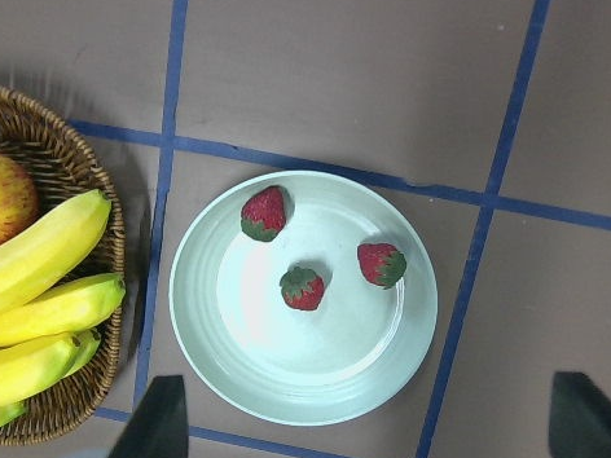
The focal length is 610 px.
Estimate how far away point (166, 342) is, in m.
0.486
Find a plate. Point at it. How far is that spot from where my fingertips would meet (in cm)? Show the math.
Where the fingertips would meet: at (367, 384), depth ≈ 15.9 cm
Plate: at (326, 365), depth ≈ 47.1 cm
Forward = object depth - fingertip depth = 47.1 - 15.9 = 31.2 cm
Right of the fingertips ≈ -0.9 cm
Down from the fingertips ≈ 6.1 cm
Straight-line distance = √(forward² + right² + down²) = √(31.2² + (-0.9)² + 6.1²) = 31.8 cm
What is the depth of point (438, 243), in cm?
44.7
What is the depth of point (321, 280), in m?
0.441
